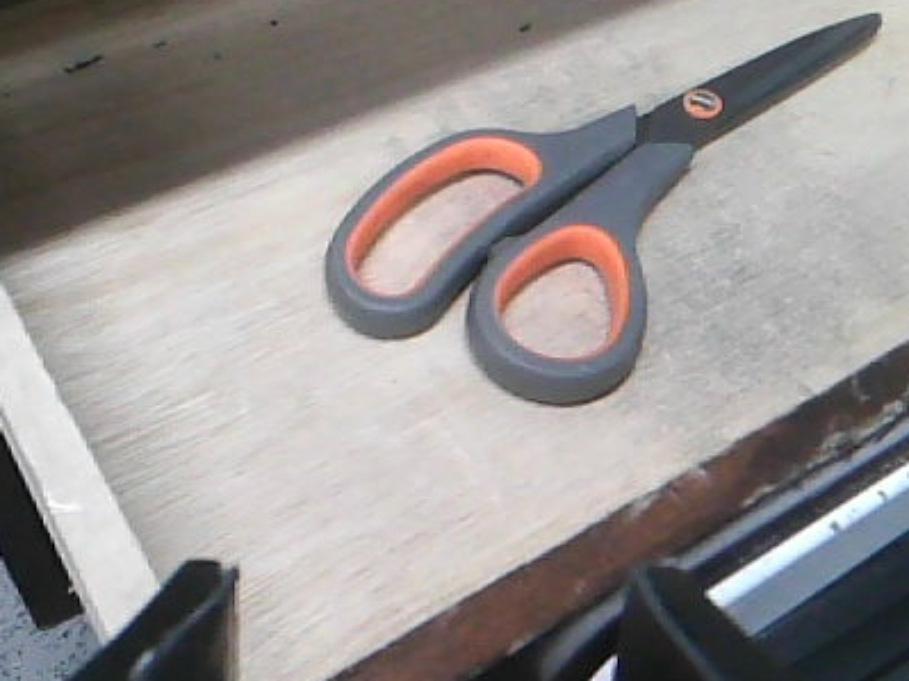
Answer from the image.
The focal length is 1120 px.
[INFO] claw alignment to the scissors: 43 mm right and 6 mm up
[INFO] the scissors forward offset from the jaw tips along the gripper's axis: 181 mm
